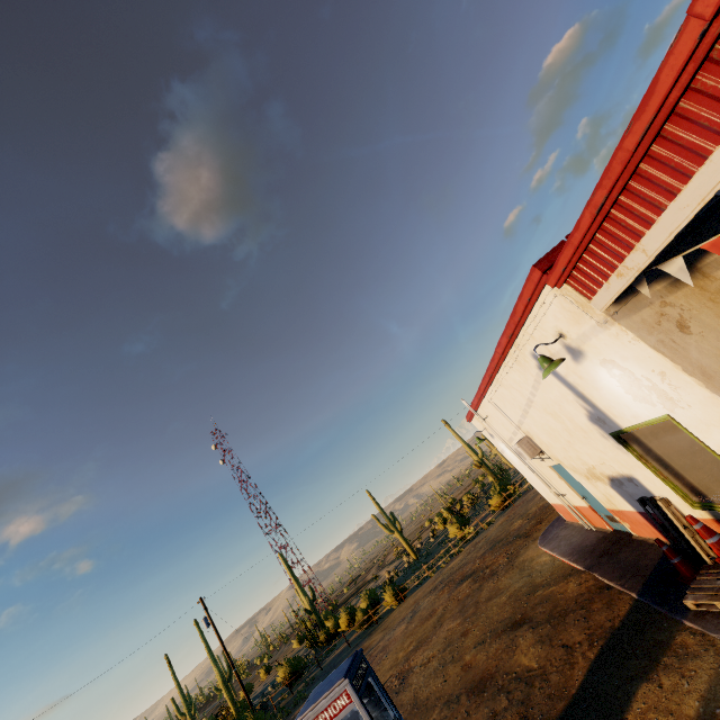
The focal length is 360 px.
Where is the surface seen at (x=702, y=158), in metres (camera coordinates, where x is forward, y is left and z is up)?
(2.67, -2.54, 1.50)

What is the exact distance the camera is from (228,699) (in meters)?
30.5

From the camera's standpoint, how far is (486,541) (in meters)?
20.5

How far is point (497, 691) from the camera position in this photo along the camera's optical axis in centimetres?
761

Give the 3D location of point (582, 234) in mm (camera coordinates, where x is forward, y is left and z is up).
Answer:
(3885, -2398, 1354)

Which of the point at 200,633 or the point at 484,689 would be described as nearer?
the point at 484,689

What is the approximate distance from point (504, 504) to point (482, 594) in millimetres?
12869

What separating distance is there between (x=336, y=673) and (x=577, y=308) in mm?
6305

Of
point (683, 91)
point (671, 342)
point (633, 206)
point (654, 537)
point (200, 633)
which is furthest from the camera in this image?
point (200, 633)

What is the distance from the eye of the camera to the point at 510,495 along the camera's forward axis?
26.7 m

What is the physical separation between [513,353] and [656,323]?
9.94ft

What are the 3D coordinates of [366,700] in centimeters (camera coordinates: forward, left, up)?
(538, -9, -508)

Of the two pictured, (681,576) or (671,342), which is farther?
(681,576)

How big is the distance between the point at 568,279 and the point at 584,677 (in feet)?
21.9

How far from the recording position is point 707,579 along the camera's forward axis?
5.66 meters

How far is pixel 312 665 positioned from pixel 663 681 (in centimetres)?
3379

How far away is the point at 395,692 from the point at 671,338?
1351cm

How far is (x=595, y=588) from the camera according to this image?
26.7ft

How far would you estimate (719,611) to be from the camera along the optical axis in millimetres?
5219

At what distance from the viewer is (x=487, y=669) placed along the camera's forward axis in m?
8.63

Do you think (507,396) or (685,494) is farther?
(507,396)

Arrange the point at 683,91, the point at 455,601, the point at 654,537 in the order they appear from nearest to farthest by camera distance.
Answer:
the point at 683,91
the point at 654,537
the point at 455,601

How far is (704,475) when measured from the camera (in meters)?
5.16
